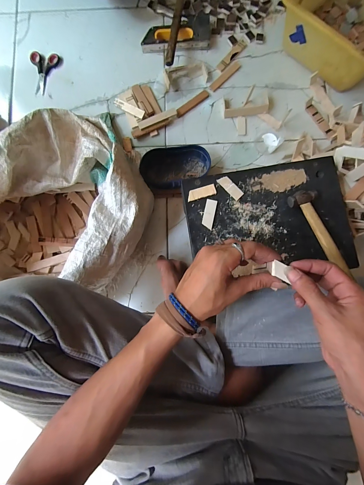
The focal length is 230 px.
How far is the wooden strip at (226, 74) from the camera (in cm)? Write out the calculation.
Edges: (209, 90), (239, 62)
Real span across the view: about 10.4 cm
Apparent span = sqrt((239 - 209)^2 + (90 - 62)^2) = 41 px
Distance from the camera = focal length * real span / apparent span = 230 * 10.4 / 41 = 58.3 cm
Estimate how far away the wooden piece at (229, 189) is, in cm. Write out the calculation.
Edges: (220, 178), (240, 198)
Real span across the view: about 5.1 cm
Apparent span = sqrt((240 - 220)^2 + (198 - 178)^2) = 28 px
Distance from the camera = focal length * real span / apparent span = 230 * 5.1 / 28 = 41.9 cm
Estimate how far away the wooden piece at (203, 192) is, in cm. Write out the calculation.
Edges: (187, 197), (215, 189)
Real span across the view: about 5.2 cm
Apparent span = sqrt((215 - 187)^2 + (197 - 189)^2) = 29 px
Distance from the camera = focal length * real span / apparent span = 230 * 5.2 / 29 = 41.2 cm
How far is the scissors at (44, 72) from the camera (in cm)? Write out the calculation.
Edges: (36, 51), (36, 95)
Real span across the view: about 11.5 cm
Apparent span = 95 - 51 = 44 px
Distance from the camera = focal length * real span / apparent span = 230 * 11.5 / 44 = 60.1 cm
